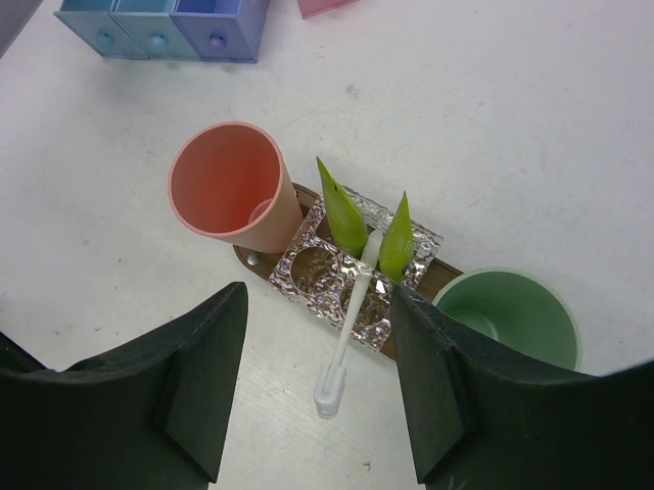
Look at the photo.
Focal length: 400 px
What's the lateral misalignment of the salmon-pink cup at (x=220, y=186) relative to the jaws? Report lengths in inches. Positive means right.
-3.5
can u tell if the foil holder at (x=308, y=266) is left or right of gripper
left
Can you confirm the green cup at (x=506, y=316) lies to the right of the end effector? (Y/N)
Y.
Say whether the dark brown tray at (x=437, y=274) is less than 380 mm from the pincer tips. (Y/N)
Y.
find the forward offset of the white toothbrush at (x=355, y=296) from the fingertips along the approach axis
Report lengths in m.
0.081
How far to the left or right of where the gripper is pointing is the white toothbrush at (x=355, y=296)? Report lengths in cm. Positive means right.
+2.5
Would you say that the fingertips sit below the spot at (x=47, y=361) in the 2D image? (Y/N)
N.
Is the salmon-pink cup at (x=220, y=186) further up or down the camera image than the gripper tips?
Up.
